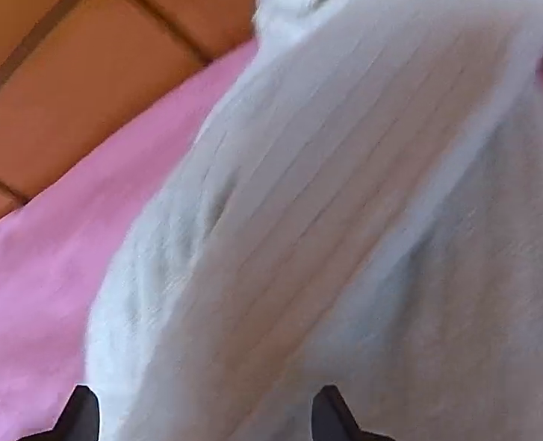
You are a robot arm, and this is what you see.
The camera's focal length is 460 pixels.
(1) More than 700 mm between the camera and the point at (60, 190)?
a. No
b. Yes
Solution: a
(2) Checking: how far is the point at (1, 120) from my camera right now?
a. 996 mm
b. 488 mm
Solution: b
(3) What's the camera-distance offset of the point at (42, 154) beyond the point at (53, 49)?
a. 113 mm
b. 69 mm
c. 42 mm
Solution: a
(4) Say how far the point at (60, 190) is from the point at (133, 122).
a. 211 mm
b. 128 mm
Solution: b
